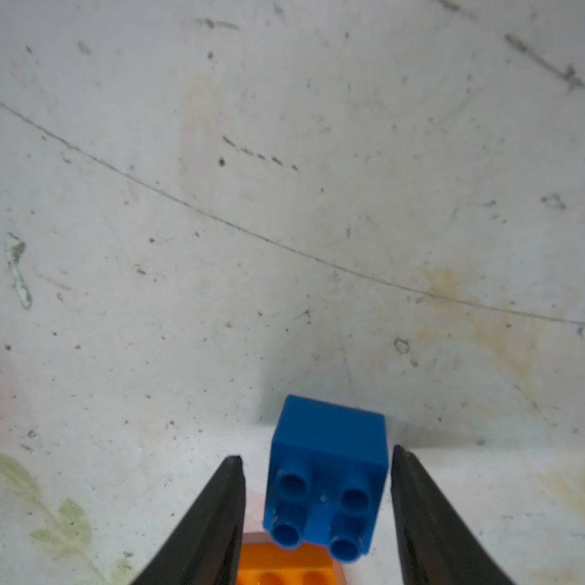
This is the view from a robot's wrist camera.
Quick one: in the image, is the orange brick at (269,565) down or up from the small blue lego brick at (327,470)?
down

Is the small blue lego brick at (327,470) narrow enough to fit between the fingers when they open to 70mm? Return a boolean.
True

